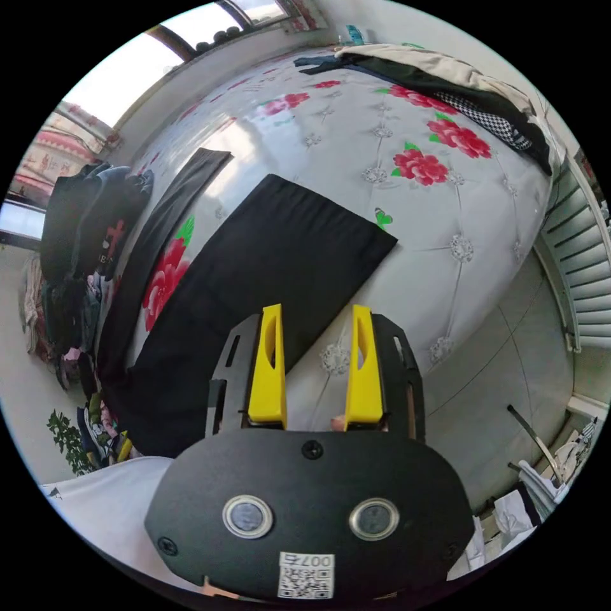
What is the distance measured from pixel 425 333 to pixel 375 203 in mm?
172

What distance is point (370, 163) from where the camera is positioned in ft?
0.681

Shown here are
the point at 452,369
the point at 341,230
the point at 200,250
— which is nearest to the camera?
the point at 452,369

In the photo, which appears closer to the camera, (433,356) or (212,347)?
(433,356)

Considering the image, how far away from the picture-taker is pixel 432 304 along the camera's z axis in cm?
16.7

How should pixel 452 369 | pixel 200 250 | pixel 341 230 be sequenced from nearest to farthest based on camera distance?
pixel 452 369
pixel 341 230
pixel 200 250

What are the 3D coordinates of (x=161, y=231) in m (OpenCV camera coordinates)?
(-0.376, -0.209, 0.346)

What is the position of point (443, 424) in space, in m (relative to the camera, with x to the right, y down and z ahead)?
(0.159, 0.131, 0.145)

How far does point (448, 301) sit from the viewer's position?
0.162 metres

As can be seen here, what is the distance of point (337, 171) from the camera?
22.1 centimetres

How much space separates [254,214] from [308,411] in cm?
28.3

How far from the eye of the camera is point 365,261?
0.193 m

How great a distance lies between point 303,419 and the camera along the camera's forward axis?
7.46 inches

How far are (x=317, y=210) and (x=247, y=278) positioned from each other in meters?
0.131

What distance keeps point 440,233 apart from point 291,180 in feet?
0.760

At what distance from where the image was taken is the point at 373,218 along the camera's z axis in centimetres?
19.9

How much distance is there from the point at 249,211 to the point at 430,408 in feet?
1.199

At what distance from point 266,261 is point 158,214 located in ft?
1.565

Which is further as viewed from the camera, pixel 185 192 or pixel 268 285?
pixel 185 192

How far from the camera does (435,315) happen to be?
0.165 meters

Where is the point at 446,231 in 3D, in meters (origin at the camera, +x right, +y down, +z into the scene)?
(0.174, -0.100, 0.168)

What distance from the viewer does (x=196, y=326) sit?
0.812ft

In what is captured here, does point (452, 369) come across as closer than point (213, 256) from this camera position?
Yes
